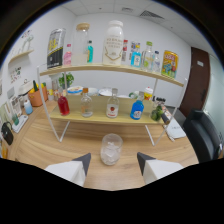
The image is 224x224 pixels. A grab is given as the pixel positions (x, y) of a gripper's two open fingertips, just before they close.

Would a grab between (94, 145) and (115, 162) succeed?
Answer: No

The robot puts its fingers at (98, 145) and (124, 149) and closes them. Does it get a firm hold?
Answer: Yes

